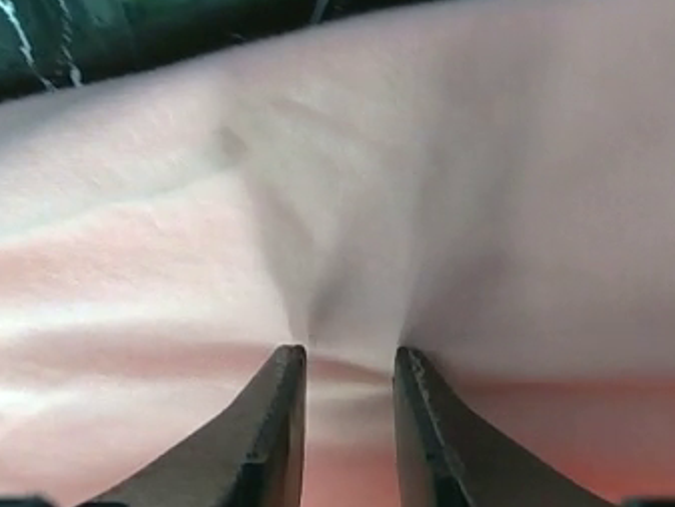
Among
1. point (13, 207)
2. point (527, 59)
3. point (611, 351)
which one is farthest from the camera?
point (13, 207)

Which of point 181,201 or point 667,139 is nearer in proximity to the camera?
point 667,139

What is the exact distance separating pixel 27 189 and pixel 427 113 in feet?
0.258

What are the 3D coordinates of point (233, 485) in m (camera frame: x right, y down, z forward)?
(-0.011, 0.025, 0.083)

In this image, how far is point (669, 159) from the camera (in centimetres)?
10.2

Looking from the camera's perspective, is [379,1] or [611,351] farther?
[611,351]

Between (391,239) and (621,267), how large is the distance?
0.036 metres

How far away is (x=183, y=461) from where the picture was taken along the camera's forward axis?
3.60 inches

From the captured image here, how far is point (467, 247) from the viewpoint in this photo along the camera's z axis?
12.4 cm

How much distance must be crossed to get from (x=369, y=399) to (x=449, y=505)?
75 mm

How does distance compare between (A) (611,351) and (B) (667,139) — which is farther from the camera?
(A) (611,351)

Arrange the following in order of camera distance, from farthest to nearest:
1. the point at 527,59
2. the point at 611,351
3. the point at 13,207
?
the point at 13,207, the point at 611,351, the point at 527,59

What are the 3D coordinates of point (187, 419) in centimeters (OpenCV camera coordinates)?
(-3.5, 3.9, 18.3)

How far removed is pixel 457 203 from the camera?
0.119 metres

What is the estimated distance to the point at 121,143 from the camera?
0.131 m

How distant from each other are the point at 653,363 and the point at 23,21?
0.118 meters

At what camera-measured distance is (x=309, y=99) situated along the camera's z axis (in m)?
0.115

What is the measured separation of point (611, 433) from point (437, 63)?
0.074 meters

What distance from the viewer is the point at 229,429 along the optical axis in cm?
10.2

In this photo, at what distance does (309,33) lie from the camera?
0.360 ft

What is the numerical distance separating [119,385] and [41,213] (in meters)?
0.052

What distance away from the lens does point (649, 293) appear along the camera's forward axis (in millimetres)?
116

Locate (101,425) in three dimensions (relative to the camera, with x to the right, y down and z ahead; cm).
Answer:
(-5.9, 4.3, 19.6)
